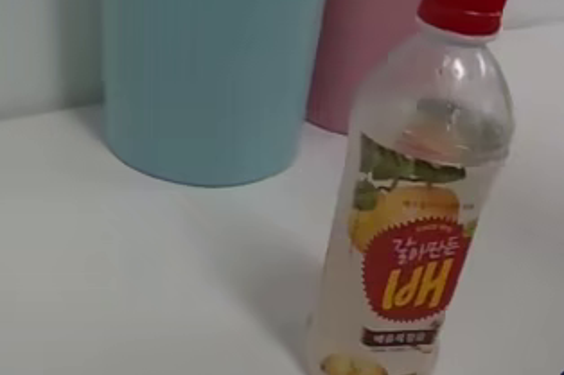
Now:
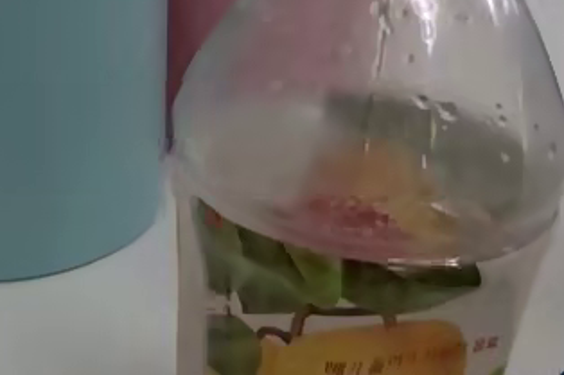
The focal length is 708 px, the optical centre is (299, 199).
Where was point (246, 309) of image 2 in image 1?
[374, 178]
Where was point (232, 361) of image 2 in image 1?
[364, 201]
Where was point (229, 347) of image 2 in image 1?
[363, 195]
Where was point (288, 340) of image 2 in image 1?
[389, 191]
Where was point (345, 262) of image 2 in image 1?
[415, 160]
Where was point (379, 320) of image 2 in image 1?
[425, 184]
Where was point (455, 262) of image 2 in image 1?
[457, 165]
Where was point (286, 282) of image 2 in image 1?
[392, 166]
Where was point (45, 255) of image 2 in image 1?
[227, 172]
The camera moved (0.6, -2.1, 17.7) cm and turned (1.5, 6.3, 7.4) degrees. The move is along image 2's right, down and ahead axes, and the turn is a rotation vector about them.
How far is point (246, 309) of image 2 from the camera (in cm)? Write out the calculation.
Match in image 1: (374, 178)
Lens distortion: small
With the camera's turn undone = (374, 178) rotated by (-1.5, -6.3, -7.4) degrees = (294, 192)
Parallax in y = 192 - 309 = -117 px
Pixels from centre = 192 - 199 = -7 px
Depth = (focal length · move down - pixels from centre · move ahead) / parallax = (708 · (-2.1) - (-7) · 17.7) / (-117) = (-1486.8 - (-123.9)) / (-117) = -1362.9 / (-117) = 11.6 cm
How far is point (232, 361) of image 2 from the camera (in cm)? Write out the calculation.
Match in image 1: (364, 201)
Lens distortion: small
With the camera's turn undone = (364, 201) rotated by (-1.5, -6.3, -7.4) degrees = (287, 216)
Parallax in y = 216 - 361 = -145 px
Pixels from centre = 216 - 199 = 17 px
Depth = (focal length · move down - pixels from centre · move ahead) / parallax = (708 · (-2.1) - 17 · 17.7) / (-145) = (-1486.8 - 300.9) / (-145) = -1787.7 / (-145) = 12.3 cm
